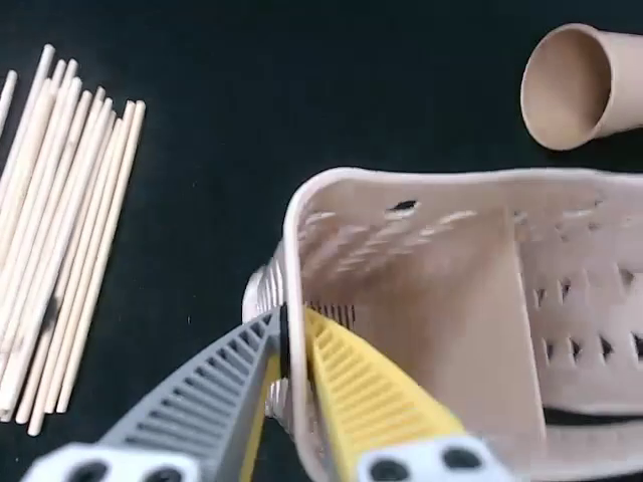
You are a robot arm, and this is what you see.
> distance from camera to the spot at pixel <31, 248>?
approximately 27.8 cm
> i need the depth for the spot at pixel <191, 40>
approximately 32.3 cm
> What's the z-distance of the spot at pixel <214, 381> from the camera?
approximately 9.6 cm
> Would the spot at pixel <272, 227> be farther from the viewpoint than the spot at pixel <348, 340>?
yep
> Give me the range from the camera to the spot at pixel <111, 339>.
approximately 26.5 cm
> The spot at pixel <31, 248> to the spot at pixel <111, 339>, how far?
approximately 7.6 cm
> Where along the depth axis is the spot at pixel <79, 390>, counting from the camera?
approximately 25.7 cm
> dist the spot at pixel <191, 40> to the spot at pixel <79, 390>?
approximately 23.7 cm
